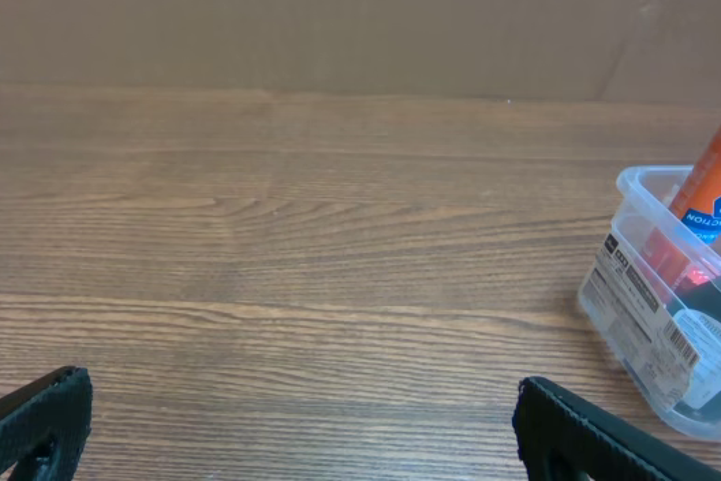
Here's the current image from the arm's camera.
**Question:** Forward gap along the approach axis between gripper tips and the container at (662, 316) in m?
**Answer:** 0.120

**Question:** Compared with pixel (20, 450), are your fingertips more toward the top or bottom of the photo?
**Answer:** top

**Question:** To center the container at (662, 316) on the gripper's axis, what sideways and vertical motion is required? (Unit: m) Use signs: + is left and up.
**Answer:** -0.193, -0.068

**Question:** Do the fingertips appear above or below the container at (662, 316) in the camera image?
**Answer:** below

